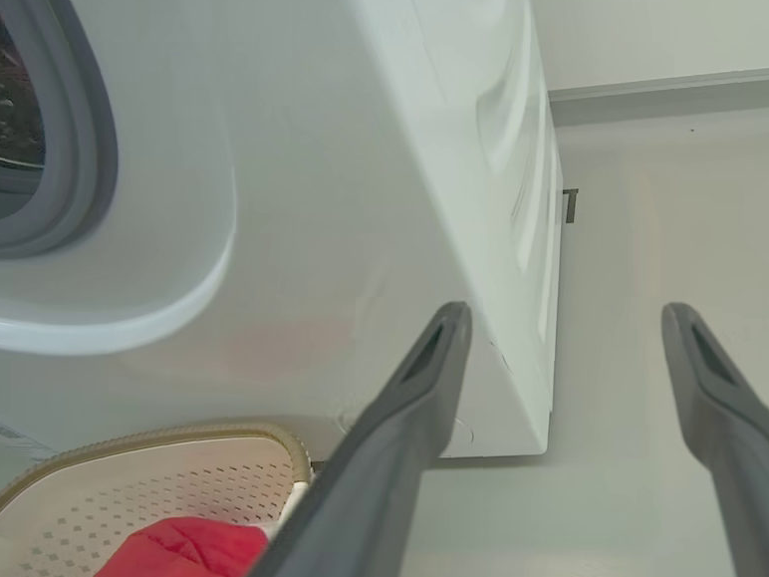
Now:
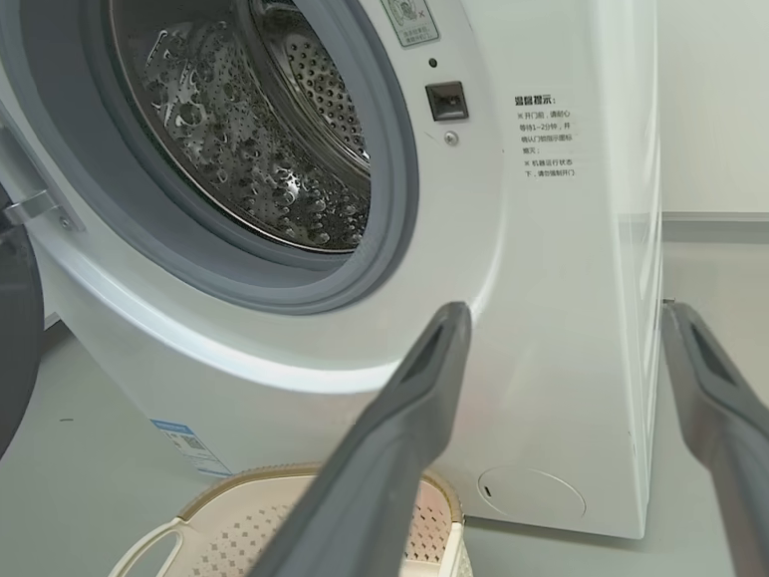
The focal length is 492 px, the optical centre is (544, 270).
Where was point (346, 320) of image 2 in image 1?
[92, 255]
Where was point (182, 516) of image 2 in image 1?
out of view
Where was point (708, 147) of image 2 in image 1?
[598, 4]
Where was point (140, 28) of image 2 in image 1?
out of view
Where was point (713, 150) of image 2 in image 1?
[604, 7]
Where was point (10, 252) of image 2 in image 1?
out of view
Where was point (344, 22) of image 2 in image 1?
out of view
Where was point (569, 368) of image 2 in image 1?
[390, 275]
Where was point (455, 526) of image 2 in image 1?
[296, 489]
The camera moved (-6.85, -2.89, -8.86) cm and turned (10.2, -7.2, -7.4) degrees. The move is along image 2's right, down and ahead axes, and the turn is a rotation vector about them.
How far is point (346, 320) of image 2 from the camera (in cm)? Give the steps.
Same point in image 1: (92, 255)
Lens distortion: too large to triangulate
Estimated depth ≈ 40.5 cm
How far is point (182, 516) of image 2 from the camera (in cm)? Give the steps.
Same point in image 1: out of view, so can't triangulate
Estimated depth ≈ 43.9 cm
